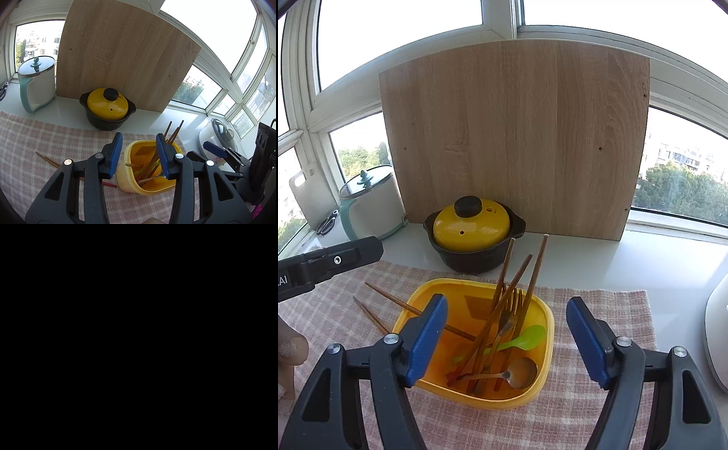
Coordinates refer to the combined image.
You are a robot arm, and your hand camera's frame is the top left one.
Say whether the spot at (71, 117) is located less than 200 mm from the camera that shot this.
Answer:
No
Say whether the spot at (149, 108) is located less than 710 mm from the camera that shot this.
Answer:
Yes
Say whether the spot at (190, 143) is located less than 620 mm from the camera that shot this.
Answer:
Yes
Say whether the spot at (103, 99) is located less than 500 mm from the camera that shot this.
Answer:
Yes
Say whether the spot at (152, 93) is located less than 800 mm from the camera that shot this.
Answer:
Yes
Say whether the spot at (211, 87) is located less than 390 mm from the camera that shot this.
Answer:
No
